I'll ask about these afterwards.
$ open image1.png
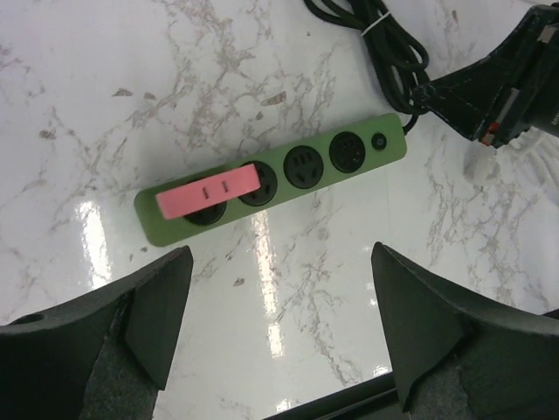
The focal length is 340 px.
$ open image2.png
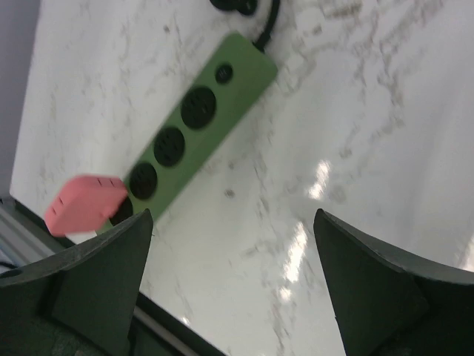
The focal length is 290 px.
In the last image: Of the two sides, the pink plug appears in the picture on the left.
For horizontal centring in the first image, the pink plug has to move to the right.
